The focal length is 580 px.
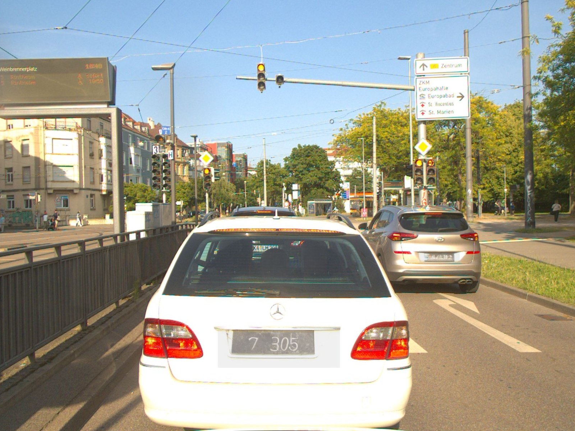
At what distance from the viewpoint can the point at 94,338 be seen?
601 cm

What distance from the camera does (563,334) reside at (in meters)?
7.44

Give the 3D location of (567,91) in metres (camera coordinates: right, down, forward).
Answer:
(10.56, -4.48, 22.02)

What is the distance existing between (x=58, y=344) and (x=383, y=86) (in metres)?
15.6

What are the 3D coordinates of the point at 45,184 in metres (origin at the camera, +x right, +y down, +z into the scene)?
(-30.64, -3.70, 72.91)

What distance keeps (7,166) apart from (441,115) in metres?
69.8

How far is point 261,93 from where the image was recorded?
19.1m

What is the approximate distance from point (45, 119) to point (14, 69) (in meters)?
0.78

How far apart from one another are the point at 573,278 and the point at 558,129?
1289cm

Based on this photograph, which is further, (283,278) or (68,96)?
(68,96)

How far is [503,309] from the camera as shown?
372 inches

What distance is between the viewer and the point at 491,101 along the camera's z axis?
52075 millimetres

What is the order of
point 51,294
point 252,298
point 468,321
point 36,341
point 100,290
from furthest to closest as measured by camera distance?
point 468,321 > point 100,290 > point 51,294 > point 36,341 > point 252,298

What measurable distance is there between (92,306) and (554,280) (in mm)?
8835

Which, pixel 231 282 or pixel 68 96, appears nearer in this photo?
pixel 231 282

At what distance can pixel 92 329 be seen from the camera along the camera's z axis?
6.38 metres

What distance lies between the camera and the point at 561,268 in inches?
500

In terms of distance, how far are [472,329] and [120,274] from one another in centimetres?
475

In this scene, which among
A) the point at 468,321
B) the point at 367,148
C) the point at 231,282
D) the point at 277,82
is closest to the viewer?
the point at 231,282

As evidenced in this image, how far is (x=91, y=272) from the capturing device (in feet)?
21.5

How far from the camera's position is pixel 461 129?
44.0 m

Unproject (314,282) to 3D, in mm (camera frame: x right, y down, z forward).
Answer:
(159, 374, 3387)

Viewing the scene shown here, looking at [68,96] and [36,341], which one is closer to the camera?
[36,341]
